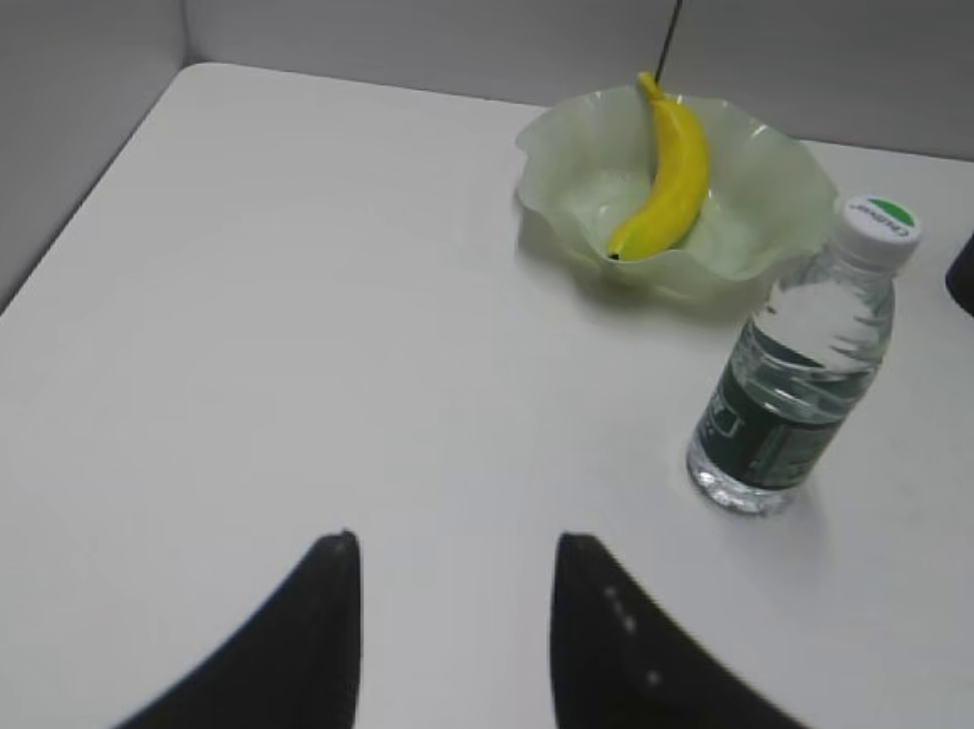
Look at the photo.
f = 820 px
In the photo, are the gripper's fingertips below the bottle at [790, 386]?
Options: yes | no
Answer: yes
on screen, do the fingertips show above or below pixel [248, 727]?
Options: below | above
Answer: above
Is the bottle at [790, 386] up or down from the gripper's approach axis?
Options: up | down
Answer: down
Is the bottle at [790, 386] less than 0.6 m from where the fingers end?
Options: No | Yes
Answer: Yes
